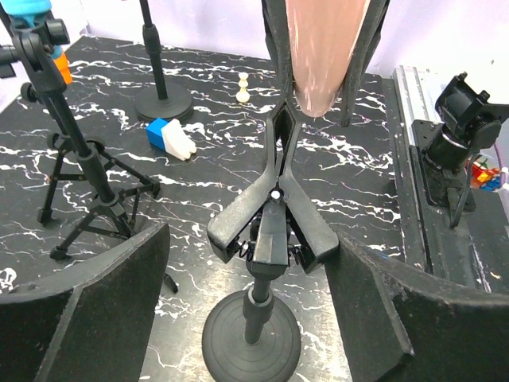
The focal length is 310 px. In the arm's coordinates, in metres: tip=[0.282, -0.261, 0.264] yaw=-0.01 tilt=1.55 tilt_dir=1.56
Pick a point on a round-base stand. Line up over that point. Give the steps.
Round-base stand: at (232, 360)
Going straight down, the gripper lands at: (244, 231)
Error right in the picture: about -0.008 m
Error up in the picture: about -0.010 m
Picture right, in the arm's axes = (cos(yaw), sin(yaw)) = (cos(-0.01), sin(-0.01)) = (1.000, -0.010)
Picture up, in the arm's axes = (-sin(yaw), cos(yaw)) = (0.010, 1.000)
Move = error right * picture right + error up * picture up = -0.008 * (1.000, -0.010) + (-0.010) * (0.010, 1.000) = (-0.008, -0.010) m
Target = tip + move = (0.282, -0.261) + (-0.008, -0.010) = (0.274, -0.271) m
Distance to move = sqrt((-0.008)^2 + (-0.010)^2) = 0.013 m
Already lined up (within 0.02 m)? 0.013 < 0.02, so yes
